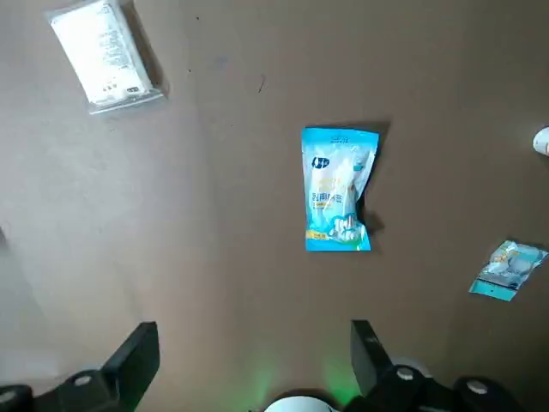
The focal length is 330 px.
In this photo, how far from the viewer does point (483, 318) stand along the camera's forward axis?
0.54 meters

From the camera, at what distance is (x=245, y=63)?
38.3 cm

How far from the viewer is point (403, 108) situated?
0.40 m

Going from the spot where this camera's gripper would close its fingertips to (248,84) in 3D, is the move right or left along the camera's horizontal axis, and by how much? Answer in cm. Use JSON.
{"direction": "left", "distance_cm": 2.4}

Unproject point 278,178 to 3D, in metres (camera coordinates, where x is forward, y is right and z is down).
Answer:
(0.443, 0.004, -0.039)

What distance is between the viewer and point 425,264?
0.50m

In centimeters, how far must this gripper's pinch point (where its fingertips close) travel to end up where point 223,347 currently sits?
47.1

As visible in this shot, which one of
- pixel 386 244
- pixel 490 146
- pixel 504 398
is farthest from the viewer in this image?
pixel 386 244

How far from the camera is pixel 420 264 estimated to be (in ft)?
1.64

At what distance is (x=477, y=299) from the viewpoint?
20.67 inches

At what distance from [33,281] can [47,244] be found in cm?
8.2

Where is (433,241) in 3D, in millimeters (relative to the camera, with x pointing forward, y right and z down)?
(481, 230, 50)

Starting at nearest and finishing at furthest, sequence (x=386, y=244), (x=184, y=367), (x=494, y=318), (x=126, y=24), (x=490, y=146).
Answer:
(x=126, y=24), (x=490, y=146), (x=386, y=244), (x=494, y=318), (x=184, y=367)

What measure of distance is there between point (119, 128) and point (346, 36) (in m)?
0.29

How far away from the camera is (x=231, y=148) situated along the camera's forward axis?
0.43 m

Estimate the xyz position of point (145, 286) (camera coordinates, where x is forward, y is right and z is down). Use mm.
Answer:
(524, -206, 125)

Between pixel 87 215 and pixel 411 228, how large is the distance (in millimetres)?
463

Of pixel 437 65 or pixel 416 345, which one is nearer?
pixel 437 65

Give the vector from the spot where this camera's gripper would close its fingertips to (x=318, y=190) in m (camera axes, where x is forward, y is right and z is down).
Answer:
(0.284, 0.065, -0.078)

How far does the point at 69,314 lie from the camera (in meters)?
0.55

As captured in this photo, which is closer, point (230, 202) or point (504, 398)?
point (504, 398)

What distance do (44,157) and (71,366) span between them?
0.41m

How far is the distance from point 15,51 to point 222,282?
0.39m

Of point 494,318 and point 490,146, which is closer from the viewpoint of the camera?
point 490,146

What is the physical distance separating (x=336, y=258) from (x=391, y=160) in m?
0.16

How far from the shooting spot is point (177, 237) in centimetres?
48.5

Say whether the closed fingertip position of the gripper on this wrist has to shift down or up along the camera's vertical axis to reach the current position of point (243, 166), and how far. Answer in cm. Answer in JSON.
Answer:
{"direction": "up", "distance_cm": 10.8}
